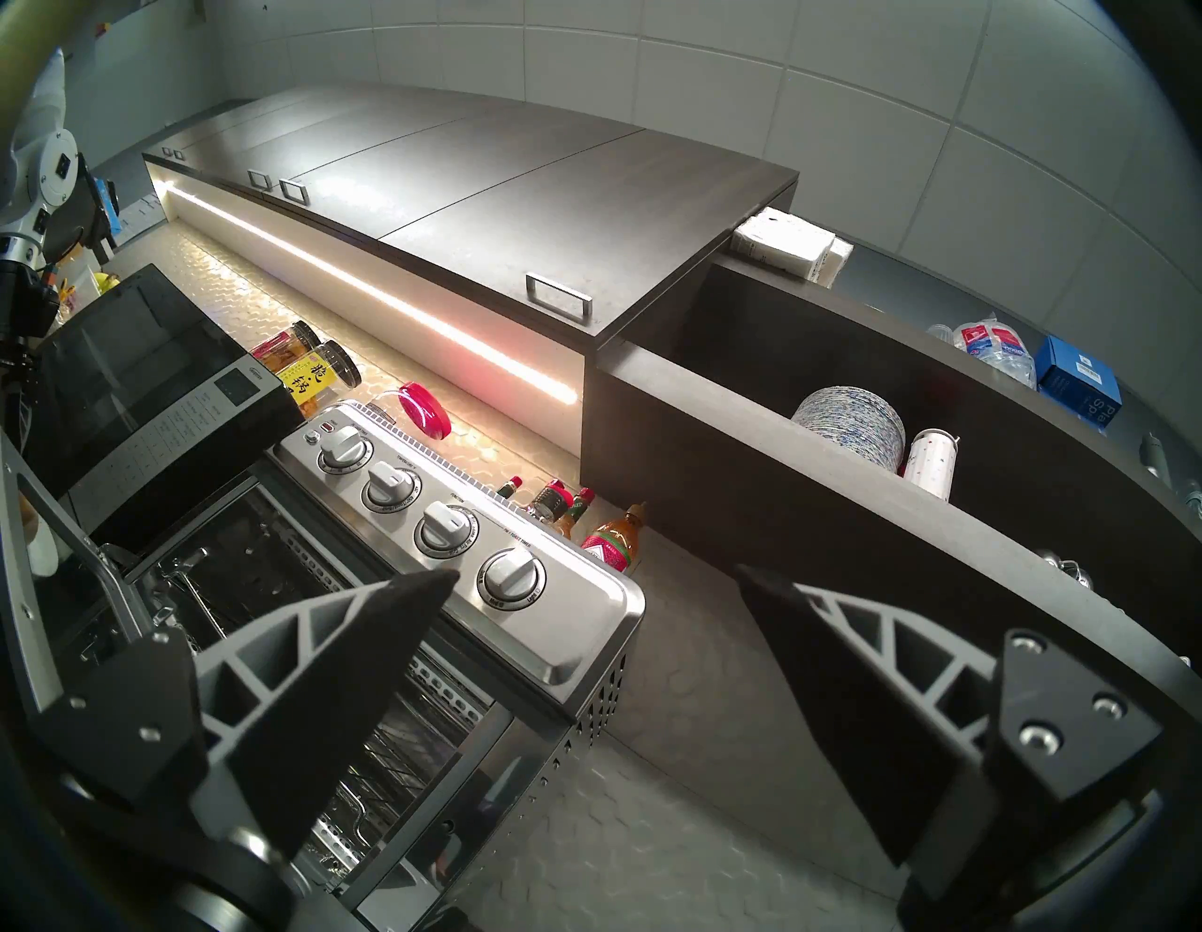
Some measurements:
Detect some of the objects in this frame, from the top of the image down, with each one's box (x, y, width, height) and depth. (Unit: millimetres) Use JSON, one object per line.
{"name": "white box", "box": [732, 208, 103, 73], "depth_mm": 821}
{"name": "white box", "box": [816, 237, 38, 51], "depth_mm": 908}
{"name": "clear plastic water bottle", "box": [954, 317, 82, 71], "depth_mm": 757}
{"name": "jar with yellow label", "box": [278, 341, 84, 78], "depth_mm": 737}
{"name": "red plastic lid", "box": [397, 382, 55, 58], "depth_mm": 799}
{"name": "blue white patterned container", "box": [792, 386, 113, 87], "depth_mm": 641}
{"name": "silver toaster oven", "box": [54, 403, 589, 529], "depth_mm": 299}
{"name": "white cylindrical can", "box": [904, 428, 54, 73], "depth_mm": 583}
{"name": "sauce bottle", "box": [580, 504, 65, 68], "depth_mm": 590}

